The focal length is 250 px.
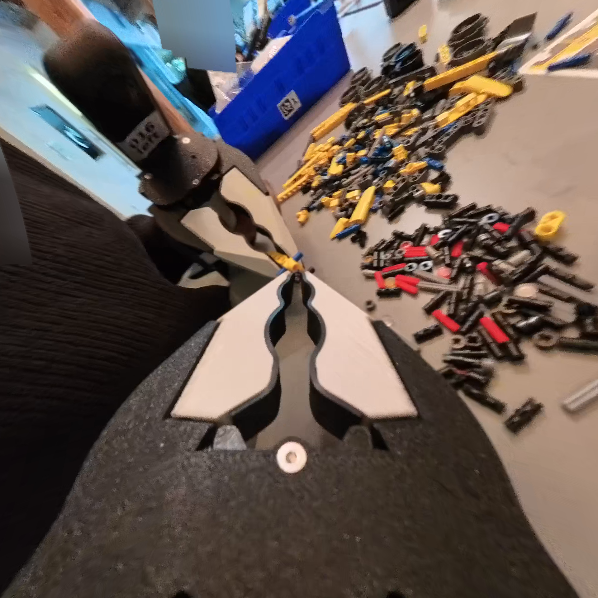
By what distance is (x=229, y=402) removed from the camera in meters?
0.067

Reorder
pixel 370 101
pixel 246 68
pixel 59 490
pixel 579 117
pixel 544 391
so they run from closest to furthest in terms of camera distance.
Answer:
pixel 544 391
pixel 59 490
pixel 579 117
pixel 370 101
pixel 246 68

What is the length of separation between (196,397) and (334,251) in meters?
0.188

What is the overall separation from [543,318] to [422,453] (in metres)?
0.104

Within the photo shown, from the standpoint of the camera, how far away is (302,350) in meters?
0.193

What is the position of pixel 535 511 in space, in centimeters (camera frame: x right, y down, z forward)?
(8.5, 7.7, 9.1)

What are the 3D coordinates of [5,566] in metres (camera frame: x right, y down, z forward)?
(-0.137, 0.125, 0.117)

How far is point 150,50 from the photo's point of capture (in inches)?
180.35

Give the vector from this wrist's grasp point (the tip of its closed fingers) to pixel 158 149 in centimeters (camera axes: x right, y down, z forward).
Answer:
(-12.0, -11.3, 6.1)

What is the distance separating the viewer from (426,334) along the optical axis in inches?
5.57

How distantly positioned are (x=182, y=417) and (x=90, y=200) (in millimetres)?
312

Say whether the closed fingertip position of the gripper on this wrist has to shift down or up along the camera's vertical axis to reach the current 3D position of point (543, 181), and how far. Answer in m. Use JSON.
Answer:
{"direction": "up", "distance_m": 0.058}

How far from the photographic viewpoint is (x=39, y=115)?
3191mm

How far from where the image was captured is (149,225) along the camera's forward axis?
318 millimetres

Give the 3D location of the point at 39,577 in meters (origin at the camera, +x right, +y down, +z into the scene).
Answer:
(-0.042, 0.045, 0.041)

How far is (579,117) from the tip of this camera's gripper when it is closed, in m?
0.207

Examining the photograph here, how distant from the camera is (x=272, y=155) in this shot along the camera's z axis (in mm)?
486

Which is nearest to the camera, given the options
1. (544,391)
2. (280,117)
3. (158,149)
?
(544,391)

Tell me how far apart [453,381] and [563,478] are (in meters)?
0.045

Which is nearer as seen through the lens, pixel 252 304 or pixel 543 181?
pixel 252 304

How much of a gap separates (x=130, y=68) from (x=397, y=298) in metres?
0.216

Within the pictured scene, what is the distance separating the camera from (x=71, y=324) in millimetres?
160

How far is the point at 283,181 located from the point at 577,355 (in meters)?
0.379

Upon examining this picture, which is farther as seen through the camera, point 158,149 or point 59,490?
point 158,149

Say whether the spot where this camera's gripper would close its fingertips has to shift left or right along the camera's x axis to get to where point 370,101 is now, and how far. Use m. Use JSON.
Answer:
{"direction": "right", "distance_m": 0.097}

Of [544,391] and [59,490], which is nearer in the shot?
[544,391]

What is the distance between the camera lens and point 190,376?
0.074 metres
